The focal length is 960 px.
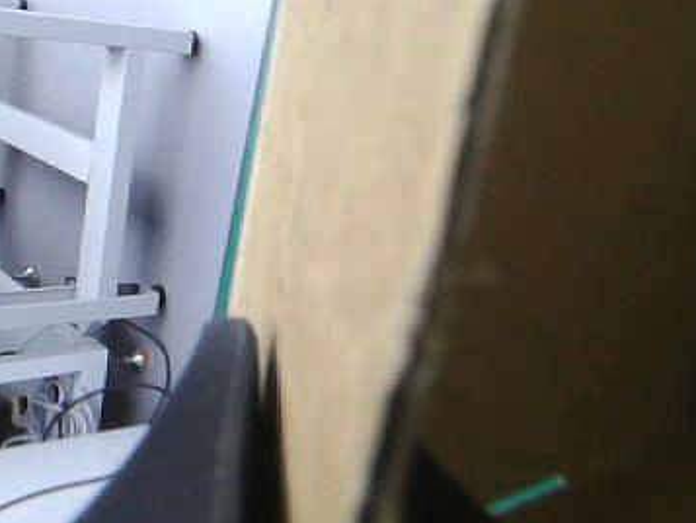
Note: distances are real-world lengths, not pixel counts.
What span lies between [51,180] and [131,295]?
572 mm

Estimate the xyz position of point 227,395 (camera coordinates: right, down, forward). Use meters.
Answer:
(-0.012, 0.013, 0.097)

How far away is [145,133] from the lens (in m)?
2.049

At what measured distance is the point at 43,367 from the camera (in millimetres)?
1954

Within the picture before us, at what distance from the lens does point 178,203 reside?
6.399 ft

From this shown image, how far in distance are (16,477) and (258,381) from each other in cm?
167.1

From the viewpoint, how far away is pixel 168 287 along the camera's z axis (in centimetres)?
197.9

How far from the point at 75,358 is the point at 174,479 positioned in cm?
197.5

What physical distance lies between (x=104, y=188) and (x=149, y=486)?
1.846 m

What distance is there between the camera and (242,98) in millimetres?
1774

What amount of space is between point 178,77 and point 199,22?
0.130 metres

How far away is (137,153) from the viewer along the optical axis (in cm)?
207.0

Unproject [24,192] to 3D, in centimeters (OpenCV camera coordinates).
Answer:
(-87.2, -18.3, 254.7)

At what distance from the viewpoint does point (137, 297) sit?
1985 mm

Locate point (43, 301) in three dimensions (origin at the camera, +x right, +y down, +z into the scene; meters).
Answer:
(-0.600, 0.080, 1.896)

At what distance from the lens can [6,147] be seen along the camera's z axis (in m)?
2.637

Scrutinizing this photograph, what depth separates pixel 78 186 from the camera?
7.507 ft
